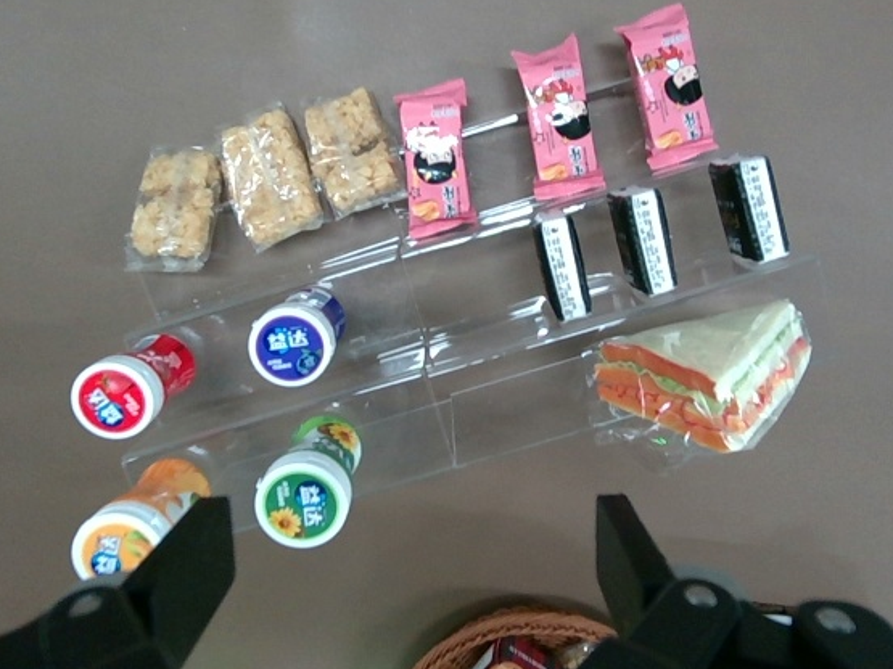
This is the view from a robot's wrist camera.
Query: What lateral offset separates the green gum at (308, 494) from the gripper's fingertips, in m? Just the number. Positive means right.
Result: -0.080
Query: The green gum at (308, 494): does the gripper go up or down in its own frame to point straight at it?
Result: down
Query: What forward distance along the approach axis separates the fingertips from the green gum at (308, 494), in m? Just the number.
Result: 0.197
